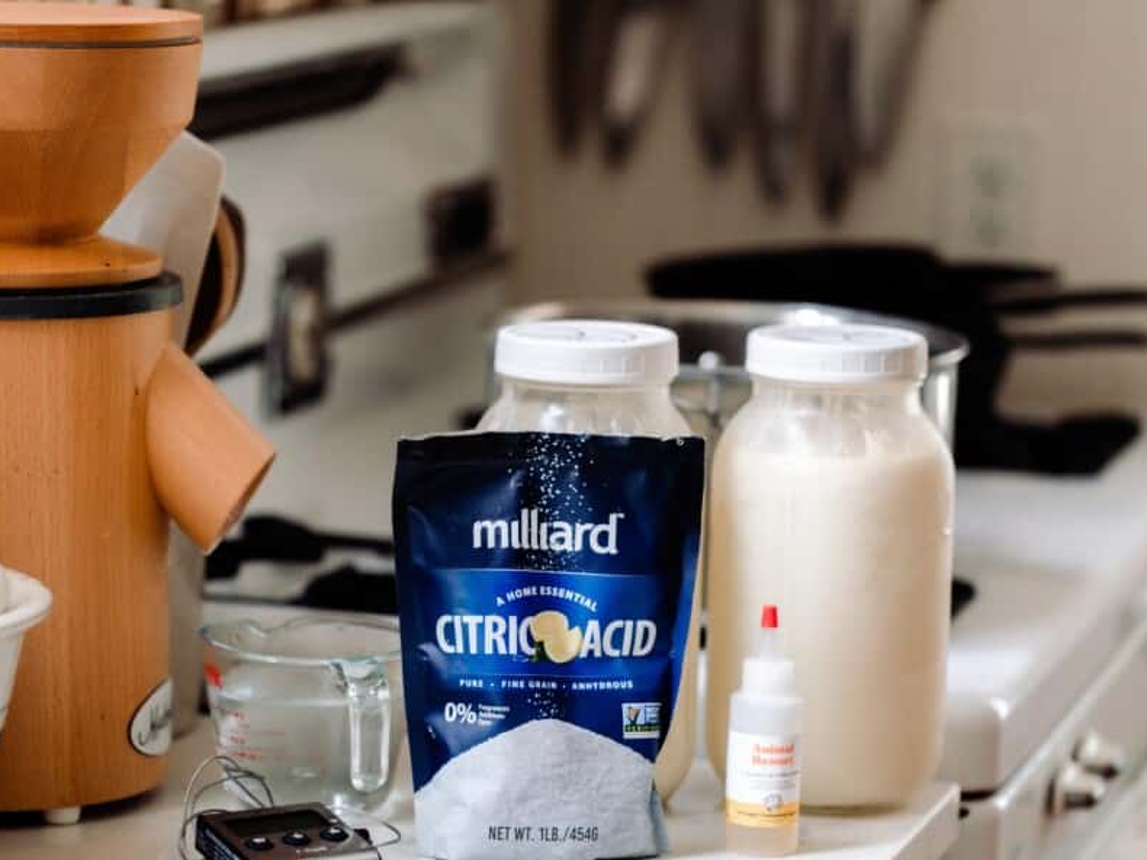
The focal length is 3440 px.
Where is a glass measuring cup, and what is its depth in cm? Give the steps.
Pixel: (309, 705)
Opposite edges: (205, 628), (394, 767)
Size in pixels = sqrt((394 - 205)^2 + (767 - 628)^2) = 235 px
True size: about 11.4 cm
Distance from the camera = focal length * true size / size in pixels = 3440 * 11.4 / 235 = 166.9 cm
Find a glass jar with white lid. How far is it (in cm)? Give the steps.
Pixel: (839, 552)
Opposite edges: (821, 329), (852, 802)
Size in pixels = sqrt((852 - 821)^2 + (802 - 329)^2) = 474 px
True size: about 22.8 cm
Distance from the camera = focal length * true size / size in pixels = 3440 * 22.8 / 474 = 165.5 cm
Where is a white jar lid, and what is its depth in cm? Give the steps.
Pixel: (588, 353)
Opposite edges: (494, 352), (677, 355)
Size in pixels = sqrt((677 - 494)^2 + (355 - 352)^2) = 183 px
True size: about 8.7 cm
Distance from the camera = focal length * true size / size in pixels = 3440 * 8.7 / 183 = 163.5 cm
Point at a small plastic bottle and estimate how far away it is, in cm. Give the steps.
Pixel: (764, 751)
Opposite edges: (764, 856), (770, 606)
Size in pixels = sqrt((770 - 764)^2 + (856 - 606)^2) = 250 px
True size: about 11.7 cm
Distance from the camera = focal length * true size / size in pixels = 3440 * 11.7 / 250 = 161.0 cm
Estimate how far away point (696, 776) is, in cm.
173.4
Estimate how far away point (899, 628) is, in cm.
166.1
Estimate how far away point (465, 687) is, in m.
1.592
